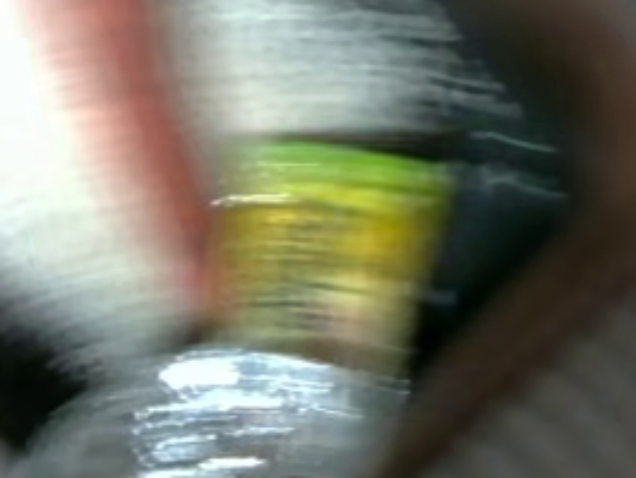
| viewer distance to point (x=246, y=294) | 26 centimeters |
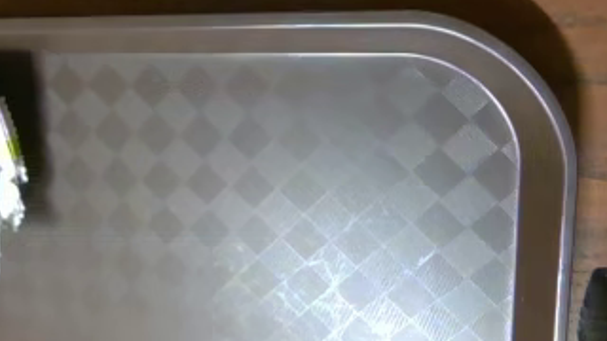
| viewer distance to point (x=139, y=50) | 21 centimeters |
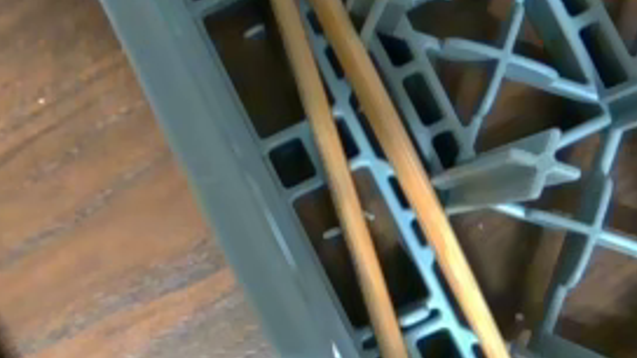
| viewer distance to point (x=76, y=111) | 24 centimeters |
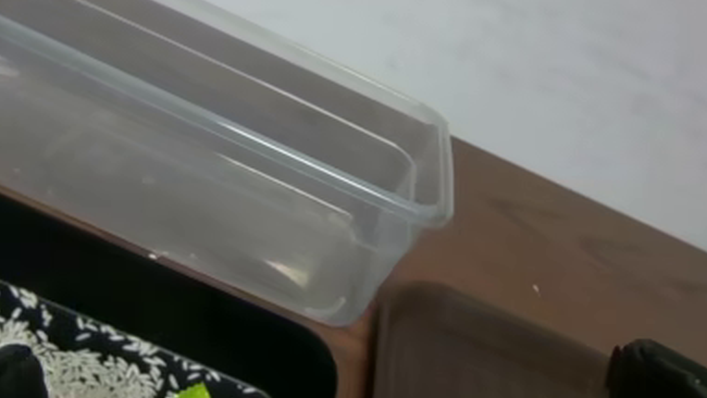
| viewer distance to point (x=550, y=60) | 59 centimeters |
